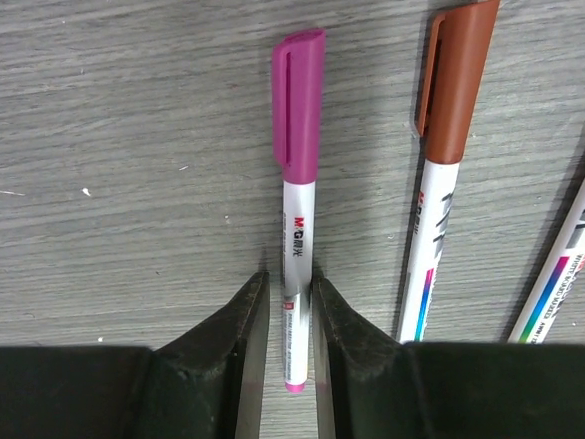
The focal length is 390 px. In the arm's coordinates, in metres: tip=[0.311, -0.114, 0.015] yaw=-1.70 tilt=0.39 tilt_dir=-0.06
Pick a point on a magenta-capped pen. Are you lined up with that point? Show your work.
Magenta-capped pen: pixel (299, 56)
Going straight down, the gripper lands at: (288, 282)
Error right in the image ≈ 0.003 m
Error up in the image ≈ 0.079 m
Image right, in the arm's axes = (cos(yaw), sin(yaw)) = (cos(-1.70), sin(-1.70)) = (-0.129, -0.992)
Image up, in the arm's axes = (-sin(yaw), cos(yaw)) = (0.992, -0.129)
Move = error right × image right + error up × image up = 0.003 × (-0.129, -0.992) + 0.079 × (0.992, -0.129) = (0.078, -0.013) m
Target = tip + move = (0.311, -0.114) + (0.078, -0.013) = (0.389, -0.127) m
Length of the move = √(0.078² + (-0.013)²) = 0.079 m
Lined up (within 0.02 m)? 0.079 ≥ 0.02, so no
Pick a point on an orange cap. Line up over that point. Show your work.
Orange cap: pixel (461, 31)
Going straight down, the gripper lands at: (288, 282)
Error right in the image ≈ 0.043 m
Error up in the image ≈ 0.086 m
Image right, in the arm's axes = (cos(yaw), sin(yaw)) = (cos(-1.70), sin(-1.70)) = (-0.129, -0.992)
Image up, in the arm's axes = (-sin(yaw), cos(yaw)) = (0.992, -0.129)
Move = error right × image right + error up × image up = 0.043 × (-0.129, -0.992) + 0.086 × (0.992, -0.129) = (0.080, -0.054) m
Target = tip + move = (0.311, -0.114) + (0.080, -0.054) = (0.391, -0.168) m
Length of the move = √(0.080² + (-0.054)²) = 0.097 m
Lined up before moving (within 0.02 m)? 0.097 ≥ 0.02, so no
